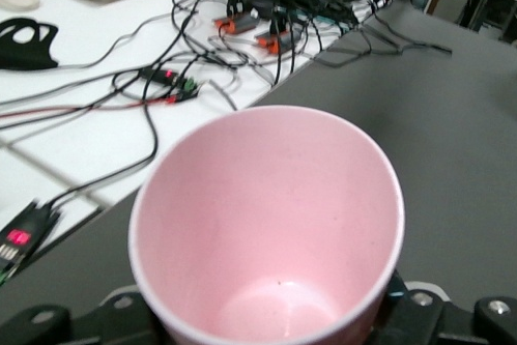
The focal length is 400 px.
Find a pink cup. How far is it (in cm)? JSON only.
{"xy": [266, 225], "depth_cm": 15.3}
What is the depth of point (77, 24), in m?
0.747
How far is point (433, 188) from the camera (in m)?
0.575
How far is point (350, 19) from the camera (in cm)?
107.9
